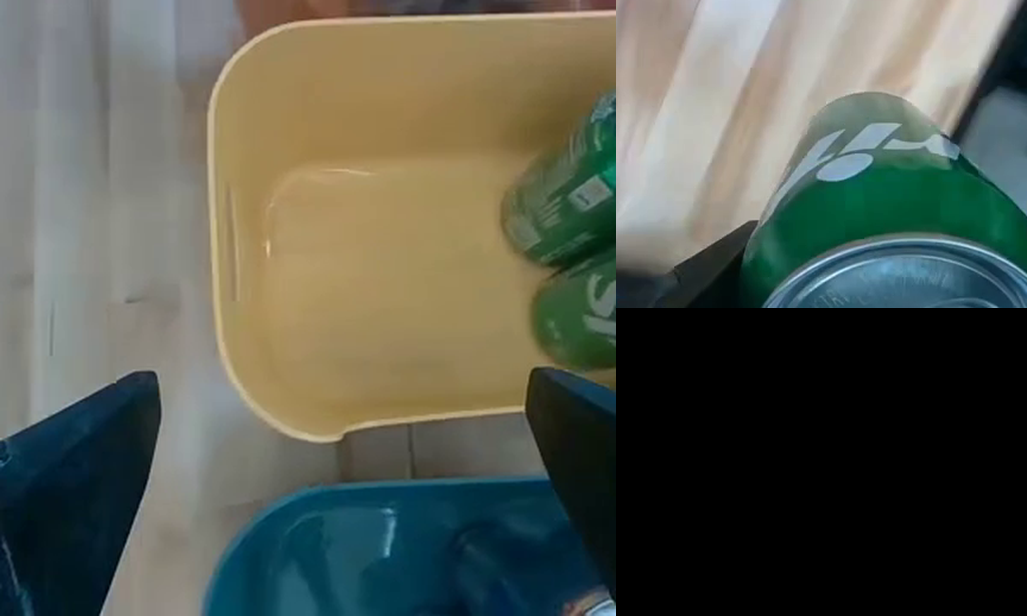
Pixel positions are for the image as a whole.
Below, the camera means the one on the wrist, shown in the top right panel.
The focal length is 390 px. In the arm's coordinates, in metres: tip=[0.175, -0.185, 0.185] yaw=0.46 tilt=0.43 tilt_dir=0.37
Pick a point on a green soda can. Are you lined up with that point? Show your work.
Green soda can: at (899, 211)
Spot straight below the gripper: (884, 238)
Gap right in the image ≈ -0.015 m, after correcting for the viewing angle (in raw pixels, the point is right of the landing spot)
Gap up in the image ≈ 0.028 m
Image right, in the arm's axes = (cos(yaw), sin(yaw)) = (cos(0.46), sin(0.46)) = (0.896, 0.444)
Image up, in the arm's axes = (-sin(yaw), cos(yaw)) = (-0.444, 0.896)
Move = gap right × image right + gap up × image up = -0.015 × (0.896, 0.444) + 0.028 × (-0.444, 0.896) = (-0.026, 0.018) m
Goal = tip + move = (0.175, -0.185) + (-0.026, 0.018) = (0.149, -0.167) m
Distance to move = √((-0.026)² + 0.018²) = 0.032 m
Lined up (within 0.02 m)? 0.032 ≥ 0.02, so no
